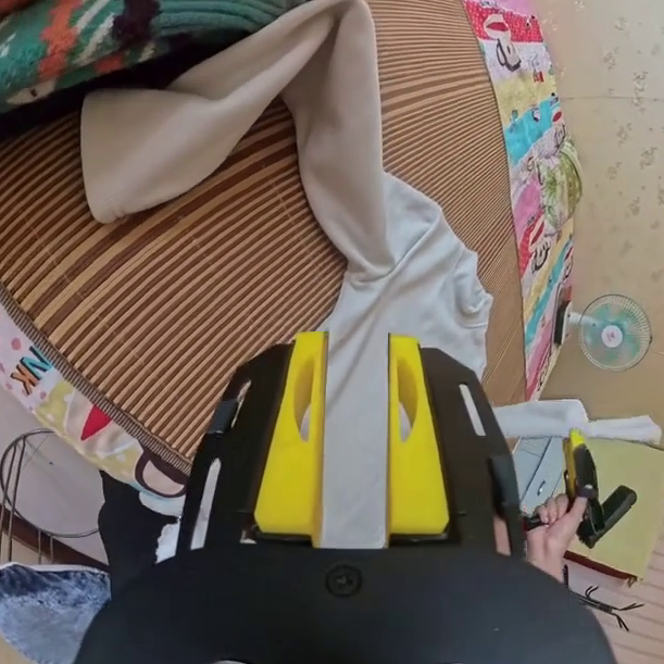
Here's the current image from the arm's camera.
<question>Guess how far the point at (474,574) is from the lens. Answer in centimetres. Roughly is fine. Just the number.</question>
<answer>4</answer>
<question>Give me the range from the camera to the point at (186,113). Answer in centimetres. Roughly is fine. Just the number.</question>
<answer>17</answer>
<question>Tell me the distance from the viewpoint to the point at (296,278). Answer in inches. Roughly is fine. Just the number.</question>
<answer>13</answer>
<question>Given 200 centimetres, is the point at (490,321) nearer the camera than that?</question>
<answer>yes</answer>
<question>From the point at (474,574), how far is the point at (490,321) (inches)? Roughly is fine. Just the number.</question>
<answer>30</answer>
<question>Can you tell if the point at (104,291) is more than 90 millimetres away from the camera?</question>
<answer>yes</answer>
